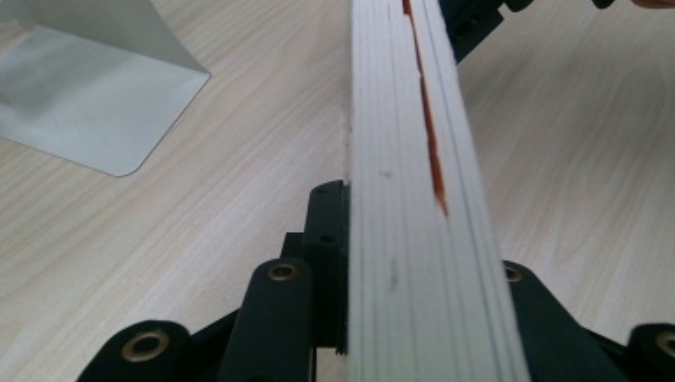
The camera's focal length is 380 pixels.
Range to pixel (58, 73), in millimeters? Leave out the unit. 238
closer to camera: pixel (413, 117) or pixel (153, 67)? pixel (413, 117)
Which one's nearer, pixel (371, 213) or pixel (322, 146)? pixel (371, 213)
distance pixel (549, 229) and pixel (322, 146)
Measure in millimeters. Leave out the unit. 123
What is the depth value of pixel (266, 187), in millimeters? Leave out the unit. 197
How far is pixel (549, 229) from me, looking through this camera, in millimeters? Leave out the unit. 186
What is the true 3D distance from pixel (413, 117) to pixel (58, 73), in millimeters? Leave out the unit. 256
